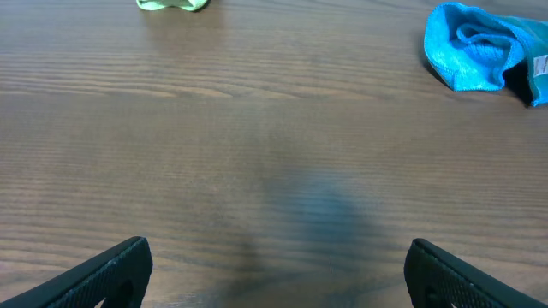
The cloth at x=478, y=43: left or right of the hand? Right.
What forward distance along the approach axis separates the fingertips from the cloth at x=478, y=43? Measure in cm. 27.0 centimeters.
